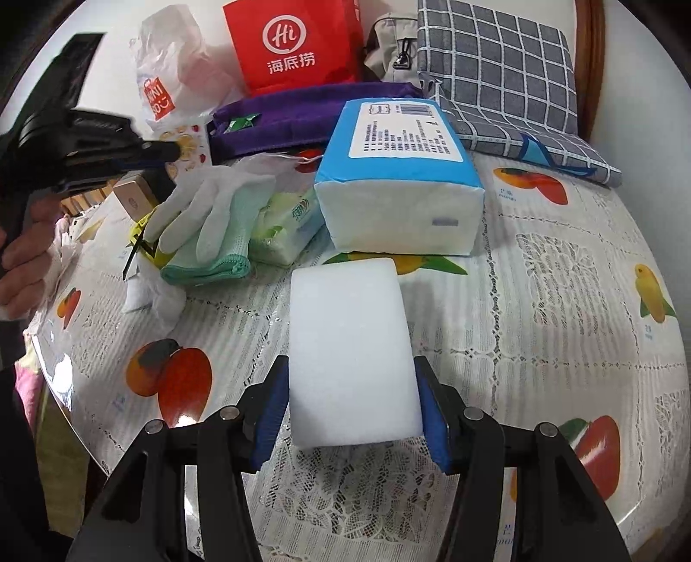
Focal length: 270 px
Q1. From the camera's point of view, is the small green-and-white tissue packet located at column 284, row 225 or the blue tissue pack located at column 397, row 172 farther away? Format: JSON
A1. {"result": "small green-and-white tissue packet"}

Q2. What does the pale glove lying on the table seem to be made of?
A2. Knitted fabric

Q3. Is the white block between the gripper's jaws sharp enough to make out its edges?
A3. Yes, its edges are clear and easy to make out.

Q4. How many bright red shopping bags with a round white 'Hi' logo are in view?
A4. There is one.

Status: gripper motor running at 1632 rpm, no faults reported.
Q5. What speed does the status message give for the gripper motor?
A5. 1632 rpm

